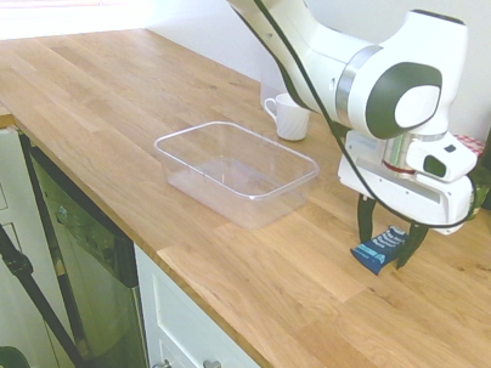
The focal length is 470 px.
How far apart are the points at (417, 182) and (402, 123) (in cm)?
13.5
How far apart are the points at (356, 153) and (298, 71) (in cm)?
17.1
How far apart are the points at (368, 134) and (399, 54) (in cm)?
8.6
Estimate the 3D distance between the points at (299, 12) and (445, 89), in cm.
18.8
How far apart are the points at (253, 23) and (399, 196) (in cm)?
30.1
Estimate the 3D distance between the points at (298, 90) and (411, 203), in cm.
21.5
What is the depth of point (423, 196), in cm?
62.7
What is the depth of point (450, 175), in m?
0.572
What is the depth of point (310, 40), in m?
0.537
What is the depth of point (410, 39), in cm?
50.5
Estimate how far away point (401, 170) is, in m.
0.624
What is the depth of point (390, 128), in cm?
50.8
